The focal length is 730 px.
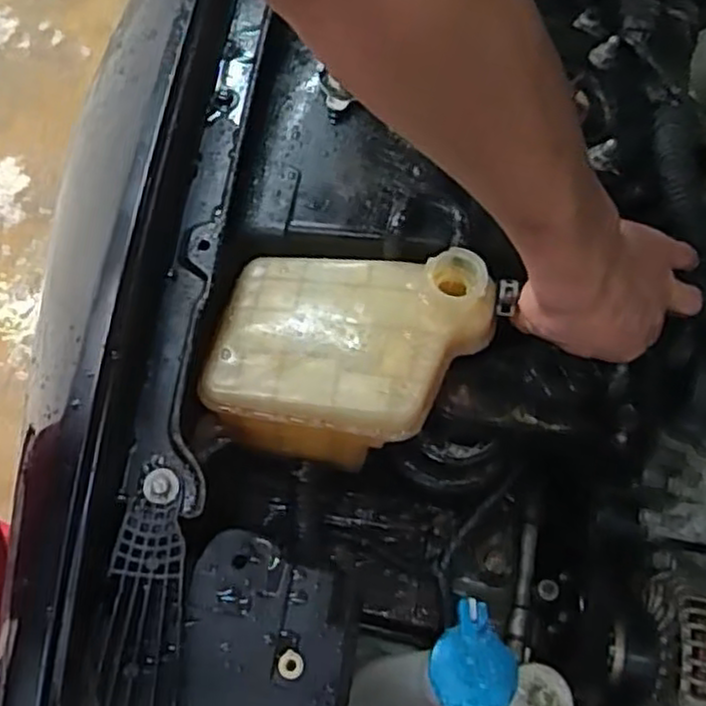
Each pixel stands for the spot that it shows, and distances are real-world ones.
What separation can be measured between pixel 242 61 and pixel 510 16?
0.331m

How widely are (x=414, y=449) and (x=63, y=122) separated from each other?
1.404 m

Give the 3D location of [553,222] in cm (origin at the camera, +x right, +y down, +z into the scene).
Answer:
(9.4, -6.1, 34.4)

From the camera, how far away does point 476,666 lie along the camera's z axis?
438 mm

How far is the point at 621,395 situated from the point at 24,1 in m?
1.844

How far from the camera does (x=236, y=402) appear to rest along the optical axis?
480 millimetres

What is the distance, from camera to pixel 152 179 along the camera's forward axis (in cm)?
46.6

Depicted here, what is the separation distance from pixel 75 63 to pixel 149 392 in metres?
1.527

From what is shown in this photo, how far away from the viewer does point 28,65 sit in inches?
67.79

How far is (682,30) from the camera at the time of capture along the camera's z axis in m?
0.693

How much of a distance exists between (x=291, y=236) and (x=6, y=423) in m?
1.006

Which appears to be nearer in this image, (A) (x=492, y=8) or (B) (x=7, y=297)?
(A) (x=492, y=8)

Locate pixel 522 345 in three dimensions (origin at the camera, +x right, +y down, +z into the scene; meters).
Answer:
(0.127, -0.006, 0.550)

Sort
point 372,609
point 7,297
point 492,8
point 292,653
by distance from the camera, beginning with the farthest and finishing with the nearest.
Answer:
point 7,297, point 372,609, point 292,653, point 492,8

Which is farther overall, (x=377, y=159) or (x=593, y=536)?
(x=593, y=536)

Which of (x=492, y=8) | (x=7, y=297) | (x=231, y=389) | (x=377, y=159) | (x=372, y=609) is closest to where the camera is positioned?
(x=492, y=8)

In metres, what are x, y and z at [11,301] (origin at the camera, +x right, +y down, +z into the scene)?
(-0.669, -0.101, 1.431)

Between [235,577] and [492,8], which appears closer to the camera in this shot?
[492,8]

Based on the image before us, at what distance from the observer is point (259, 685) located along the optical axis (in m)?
0.422

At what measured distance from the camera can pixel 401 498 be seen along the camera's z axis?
0.672m

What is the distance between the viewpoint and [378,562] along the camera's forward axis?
65.1 centimetres

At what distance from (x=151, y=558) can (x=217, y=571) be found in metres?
0.041

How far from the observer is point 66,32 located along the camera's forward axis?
176.1 centimetres
